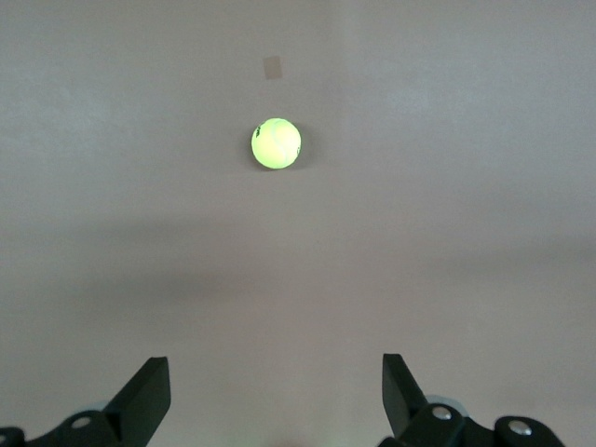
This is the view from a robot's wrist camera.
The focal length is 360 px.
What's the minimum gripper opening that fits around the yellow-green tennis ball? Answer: Approx. 2.6 inches.
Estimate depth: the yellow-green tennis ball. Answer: Approx. 18.6 inches.
